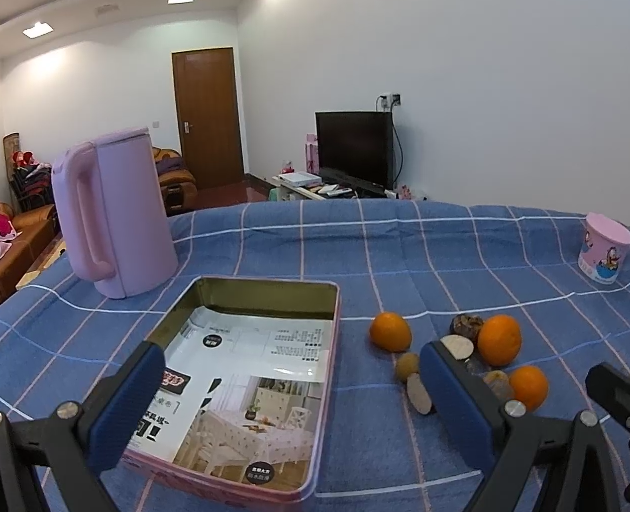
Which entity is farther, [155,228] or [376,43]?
[376,43]

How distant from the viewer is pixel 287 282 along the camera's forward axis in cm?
29.3

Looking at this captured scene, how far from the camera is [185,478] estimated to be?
0.12m

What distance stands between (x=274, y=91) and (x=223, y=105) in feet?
4.15

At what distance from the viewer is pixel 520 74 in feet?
2.88

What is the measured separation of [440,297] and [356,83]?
1.91m

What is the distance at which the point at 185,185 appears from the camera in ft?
9.78

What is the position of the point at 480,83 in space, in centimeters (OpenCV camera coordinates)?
(75.7, -76.5, 107.3)

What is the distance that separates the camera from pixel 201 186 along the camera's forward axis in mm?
4066

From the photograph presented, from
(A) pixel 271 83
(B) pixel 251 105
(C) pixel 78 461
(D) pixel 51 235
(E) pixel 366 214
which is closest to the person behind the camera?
(C) pixel 78 461

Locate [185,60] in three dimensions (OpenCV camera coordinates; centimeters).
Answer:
(-170.5, -267.9, 327.9)

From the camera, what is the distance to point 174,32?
304.4 cm

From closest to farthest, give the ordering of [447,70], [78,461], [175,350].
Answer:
[78,461]
[175,350]
[447,70]

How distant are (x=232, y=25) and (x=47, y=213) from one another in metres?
3.48

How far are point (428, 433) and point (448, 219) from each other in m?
0.33

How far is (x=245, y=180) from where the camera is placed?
4.37 m

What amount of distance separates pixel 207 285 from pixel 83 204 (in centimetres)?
18.9

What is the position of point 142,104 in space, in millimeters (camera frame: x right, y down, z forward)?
(-2227, -2014, 3229)

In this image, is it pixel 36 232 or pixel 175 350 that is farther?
pixel 36 232

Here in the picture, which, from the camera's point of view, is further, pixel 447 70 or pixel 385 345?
pixel 447 70

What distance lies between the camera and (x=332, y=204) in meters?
0.47

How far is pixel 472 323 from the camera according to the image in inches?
10.26

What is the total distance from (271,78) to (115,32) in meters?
2.40
